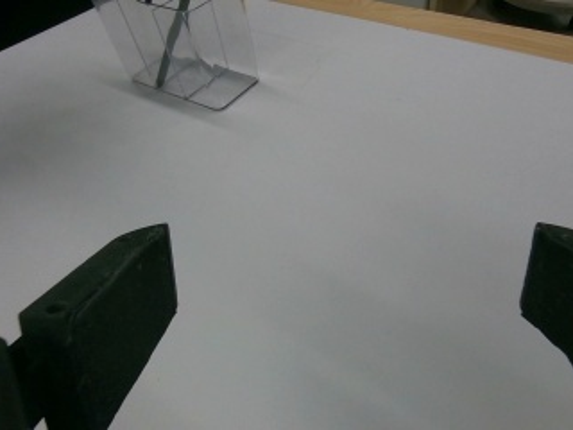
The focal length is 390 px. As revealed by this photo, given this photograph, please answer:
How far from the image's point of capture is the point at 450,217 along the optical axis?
0.24 m

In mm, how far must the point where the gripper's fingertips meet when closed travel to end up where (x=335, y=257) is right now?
122

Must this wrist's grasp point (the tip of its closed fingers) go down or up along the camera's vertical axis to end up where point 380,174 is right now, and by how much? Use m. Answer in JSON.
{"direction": "up", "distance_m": 0.035}

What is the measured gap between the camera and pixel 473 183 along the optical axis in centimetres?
25.4

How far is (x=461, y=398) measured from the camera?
6.78 inches

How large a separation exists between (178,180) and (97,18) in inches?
13.94

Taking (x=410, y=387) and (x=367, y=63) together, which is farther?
(x=367, y=63)

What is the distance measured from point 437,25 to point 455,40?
0.07 metres

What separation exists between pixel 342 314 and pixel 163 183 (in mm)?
167

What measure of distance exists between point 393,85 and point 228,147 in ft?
0.51

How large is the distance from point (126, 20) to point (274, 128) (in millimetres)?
152

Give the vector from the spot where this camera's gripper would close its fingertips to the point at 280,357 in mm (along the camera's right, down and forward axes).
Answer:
(-19, 66, 86)

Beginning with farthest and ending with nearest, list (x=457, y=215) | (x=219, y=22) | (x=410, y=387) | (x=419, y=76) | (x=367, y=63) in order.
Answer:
(x=367, y=63) → (x=419, y=76) → (x=219, y=22) → (x=457, y=215) → (x=410, y=387)

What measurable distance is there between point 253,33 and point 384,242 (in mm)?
312

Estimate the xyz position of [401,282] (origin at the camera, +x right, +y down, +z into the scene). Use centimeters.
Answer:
(6.5, 3.8, 21.5)

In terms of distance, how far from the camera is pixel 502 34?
0.41 m

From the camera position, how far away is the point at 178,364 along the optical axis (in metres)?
0.20

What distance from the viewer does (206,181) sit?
11.36 inches

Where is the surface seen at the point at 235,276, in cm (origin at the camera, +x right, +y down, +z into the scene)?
(-3.0, 3.7, 23.3)

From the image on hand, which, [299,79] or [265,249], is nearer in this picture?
[265,249]

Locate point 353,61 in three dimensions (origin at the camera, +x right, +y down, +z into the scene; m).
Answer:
(0.065, -0.148, 0.371)

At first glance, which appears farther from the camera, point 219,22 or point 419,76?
point 419,76

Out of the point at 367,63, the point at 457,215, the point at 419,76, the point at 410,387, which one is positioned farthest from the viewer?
the point at 367,63

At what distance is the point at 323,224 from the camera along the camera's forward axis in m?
0.25

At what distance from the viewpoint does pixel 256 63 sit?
0.39 meters

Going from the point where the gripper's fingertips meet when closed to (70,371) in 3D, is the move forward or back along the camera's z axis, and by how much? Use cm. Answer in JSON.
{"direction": "back", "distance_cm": 5.0}

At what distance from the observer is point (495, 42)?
401 millimetres
